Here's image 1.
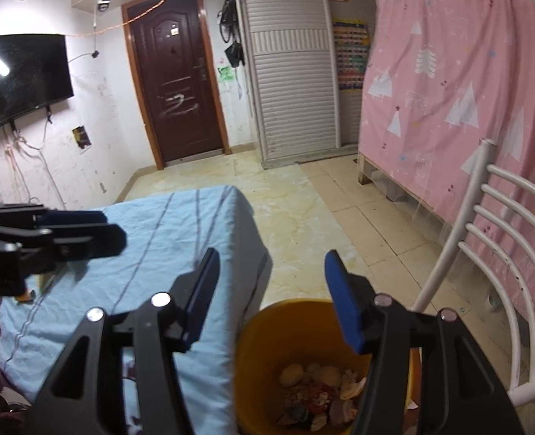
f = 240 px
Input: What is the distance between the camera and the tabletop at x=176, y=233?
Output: 298 millimetres.
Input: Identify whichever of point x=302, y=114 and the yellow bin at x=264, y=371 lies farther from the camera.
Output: Point x=302, y=114.
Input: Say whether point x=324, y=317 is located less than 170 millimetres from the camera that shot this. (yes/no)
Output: No.
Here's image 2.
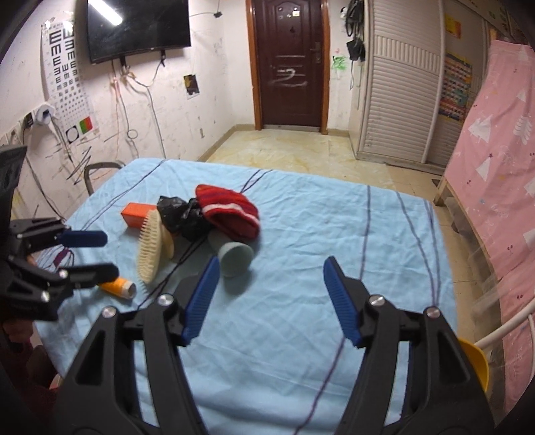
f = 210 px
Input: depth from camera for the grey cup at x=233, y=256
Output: 170 millimetres.
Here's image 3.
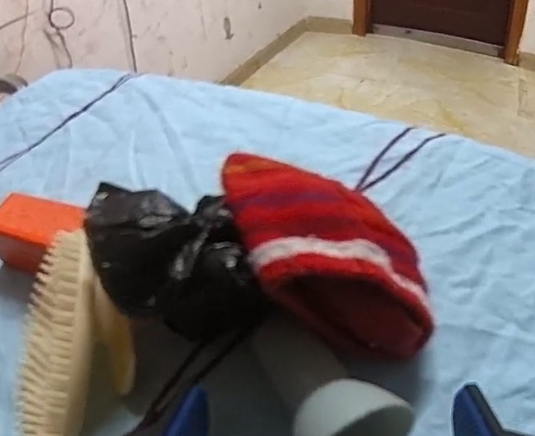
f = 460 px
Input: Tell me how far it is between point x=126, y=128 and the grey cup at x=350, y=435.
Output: 222 millimetres.
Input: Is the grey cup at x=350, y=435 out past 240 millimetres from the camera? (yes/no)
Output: No.
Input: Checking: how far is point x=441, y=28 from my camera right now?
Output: 2185 millimetres.
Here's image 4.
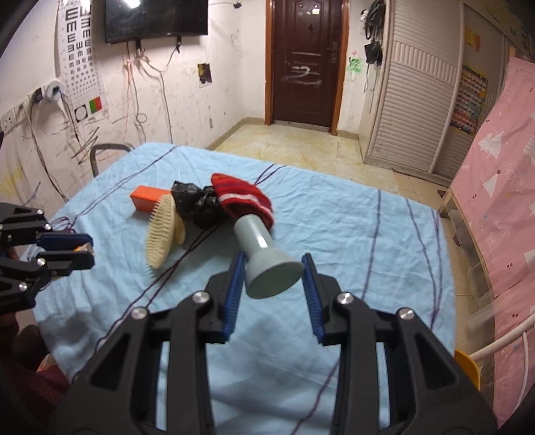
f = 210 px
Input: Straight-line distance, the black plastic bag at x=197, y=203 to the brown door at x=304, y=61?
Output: 2429 millimetres.
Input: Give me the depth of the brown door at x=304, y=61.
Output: 1827 millimetres.
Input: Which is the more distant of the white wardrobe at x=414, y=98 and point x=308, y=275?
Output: The white wardrobe at x=414, y=98.
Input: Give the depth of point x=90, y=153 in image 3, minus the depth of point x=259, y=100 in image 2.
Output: -1981 millimetres.
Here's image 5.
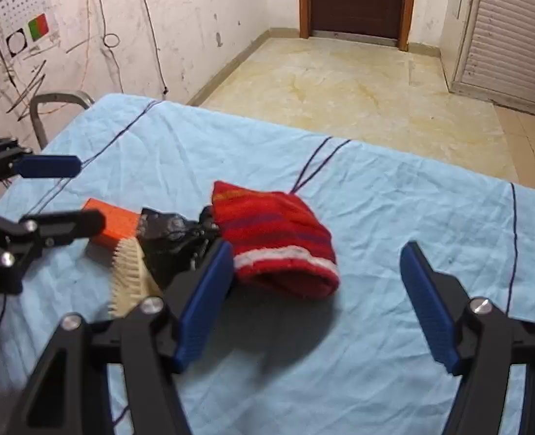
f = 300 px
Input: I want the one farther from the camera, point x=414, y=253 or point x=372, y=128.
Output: Point x=372, y=128.
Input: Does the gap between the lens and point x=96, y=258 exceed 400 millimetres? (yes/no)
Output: No.
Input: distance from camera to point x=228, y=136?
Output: 256 millimetres.
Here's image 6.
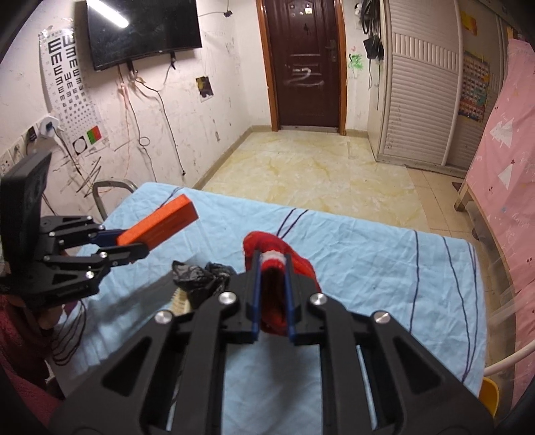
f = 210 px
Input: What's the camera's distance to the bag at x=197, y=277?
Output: 153 millimetres.
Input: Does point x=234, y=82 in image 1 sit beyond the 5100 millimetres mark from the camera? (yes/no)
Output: No.
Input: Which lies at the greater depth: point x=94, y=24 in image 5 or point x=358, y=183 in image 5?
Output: Point x=94, y=24 in image 5.
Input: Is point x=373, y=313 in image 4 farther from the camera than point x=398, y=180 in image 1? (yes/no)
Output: No.
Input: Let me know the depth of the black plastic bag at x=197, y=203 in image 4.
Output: 187 millimetres.
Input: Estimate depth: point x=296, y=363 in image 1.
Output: 404 millimetres.
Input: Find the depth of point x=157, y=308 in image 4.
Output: 149 millimetres.
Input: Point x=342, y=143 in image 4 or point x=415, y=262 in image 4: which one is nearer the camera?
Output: Point x=415, y=262 in image 4.
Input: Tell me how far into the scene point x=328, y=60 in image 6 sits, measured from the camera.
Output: 1730 millimetres.
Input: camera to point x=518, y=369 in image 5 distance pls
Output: 111 millimetres.
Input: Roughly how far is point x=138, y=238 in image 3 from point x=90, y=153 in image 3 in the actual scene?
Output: 148 millimetres.
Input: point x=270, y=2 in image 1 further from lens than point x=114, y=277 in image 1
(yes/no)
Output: Yes.
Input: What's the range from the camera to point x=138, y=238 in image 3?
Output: 122 millimetres.
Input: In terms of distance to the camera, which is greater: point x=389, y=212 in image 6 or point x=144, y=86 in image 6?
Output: Point x=389, y=212 in image 6.
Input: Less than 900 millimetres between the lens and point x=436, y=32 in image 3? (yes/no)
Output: No.
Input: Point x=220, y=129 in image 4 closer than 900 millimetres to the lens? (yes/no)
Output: No.
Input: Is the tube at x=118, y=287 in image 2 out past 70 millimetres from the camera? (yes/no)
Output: Yes.
